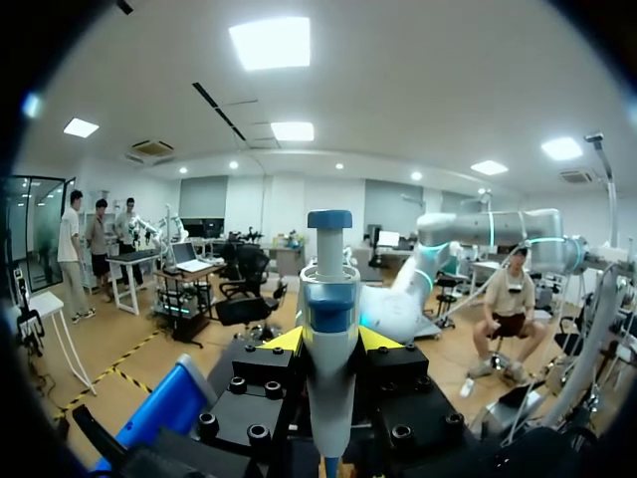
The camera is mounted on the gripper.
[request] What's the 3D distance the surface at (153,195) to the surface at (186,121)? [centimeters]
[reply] They're about 322.5 cm apart.
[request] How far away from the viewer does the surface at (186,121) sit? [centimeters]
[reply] The surface at (186,121) sits about 200.8 cm away.
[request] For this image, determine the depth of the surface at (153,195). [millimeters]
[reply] About 3932 mm from the camera.
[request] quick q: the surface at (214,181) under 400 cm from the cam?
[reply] nope
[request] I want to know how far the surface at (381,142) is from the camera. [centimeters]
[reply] I'd estimate 312.1 cm.
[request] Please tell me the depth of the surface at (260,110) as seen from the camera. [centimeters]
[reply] I'd say 210.9 cm.
